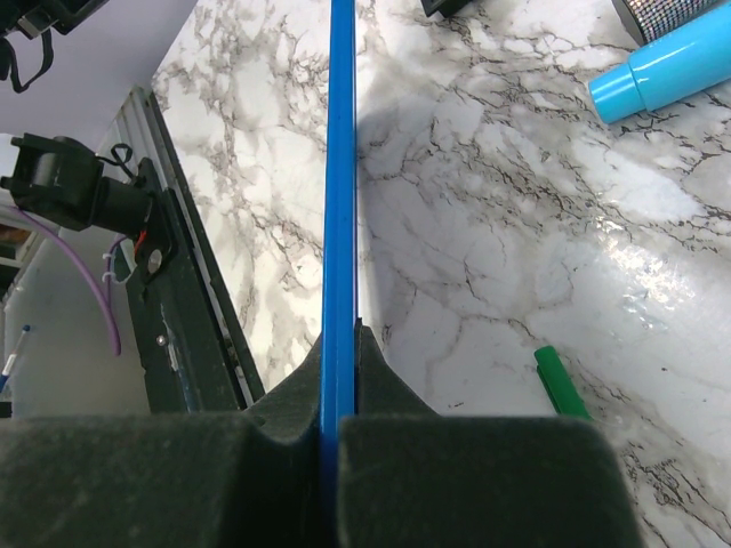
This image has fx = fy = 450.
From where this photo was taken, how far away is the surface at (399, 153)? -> 34.0 centimetres
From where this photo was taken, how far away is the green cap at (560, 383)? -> 22.7 centimetres
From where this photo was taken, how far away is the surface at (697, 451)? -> 19.3 centimetres
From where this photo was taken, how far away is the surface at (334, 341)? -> 8.5 centimetres
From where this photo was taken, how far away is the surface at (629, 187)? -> 23.4 centimetres
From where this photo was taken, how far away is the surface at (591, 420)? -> 22.0 centimetres
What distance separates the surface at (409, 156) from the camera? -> 33.2 centimetres
